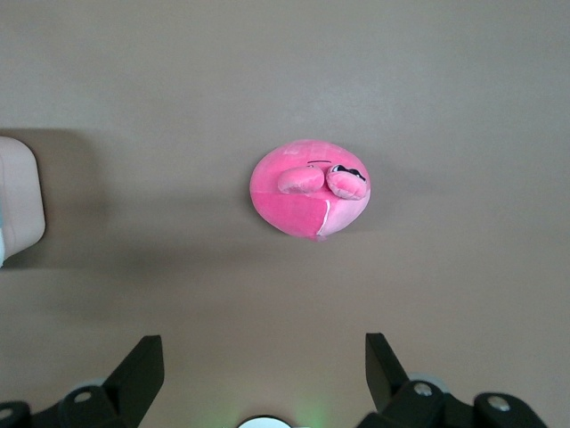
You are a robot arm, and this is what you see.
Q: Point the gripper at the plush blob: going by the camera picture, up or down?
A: Up.
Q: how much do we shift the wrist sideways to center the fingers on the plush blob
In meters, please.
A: 0.029 metres to the right.
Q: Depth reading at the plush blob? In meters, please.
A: ~0.483 metres.
